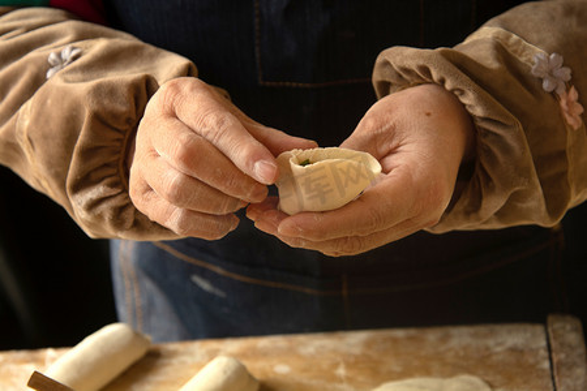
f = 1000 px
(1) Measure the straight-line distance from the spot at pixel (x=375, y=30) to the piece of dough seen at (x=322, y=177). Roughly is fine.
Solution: About 8in
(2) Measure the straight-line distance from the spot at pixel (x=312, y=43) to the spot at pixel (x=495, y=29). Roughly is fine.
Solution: About 6in
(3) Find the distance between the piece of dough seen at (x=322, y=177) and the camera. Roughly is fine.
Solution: About 26in
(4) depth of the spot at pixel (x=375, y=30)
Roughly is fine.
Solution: About 33in
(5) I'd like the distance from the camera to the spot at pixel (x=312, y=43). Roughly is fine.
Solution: About 32in
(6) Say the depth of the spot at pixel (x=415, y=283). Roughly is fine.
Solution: About 37in
